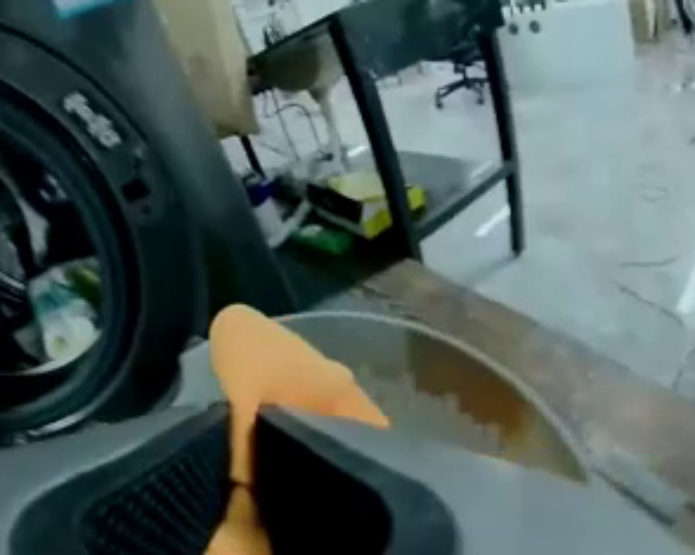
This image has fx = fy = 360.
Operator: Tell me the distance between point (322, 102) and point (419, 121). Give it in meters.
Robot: ~1.854 meters.
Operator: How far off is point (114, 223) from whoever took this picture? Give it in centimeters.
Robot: ~25.1 centimeters.
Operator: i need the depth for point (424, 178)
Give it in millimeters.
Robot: ~1019 millimeters.
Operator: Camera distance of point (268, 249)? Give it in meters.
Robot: ~0.335 meters.
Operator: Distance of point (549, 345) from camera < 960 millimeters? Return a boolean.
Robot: True
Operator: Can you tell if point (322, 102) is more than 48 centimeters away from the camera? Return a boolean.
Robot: True
